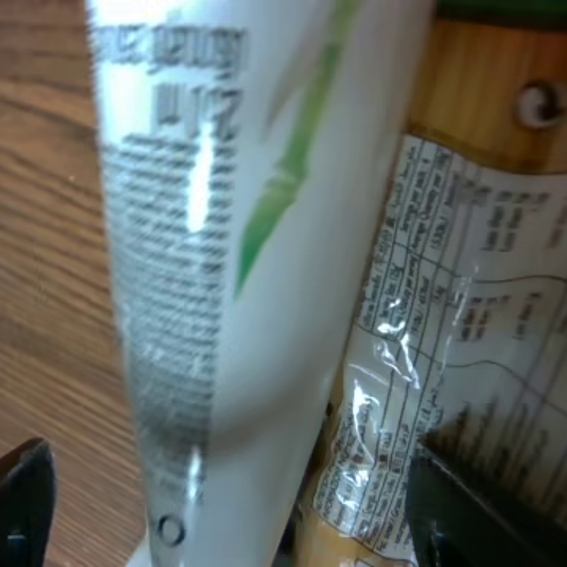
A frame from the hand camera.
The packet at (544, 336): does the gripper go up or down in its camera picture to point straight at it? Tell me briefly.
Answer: Up from the camera's view.
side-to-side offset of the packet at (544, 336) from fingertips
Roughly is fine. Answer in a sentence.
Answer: My estimate is 2 inches right.
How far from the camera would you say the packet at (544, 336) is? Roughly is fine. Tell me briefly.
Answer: 3 inches or so.
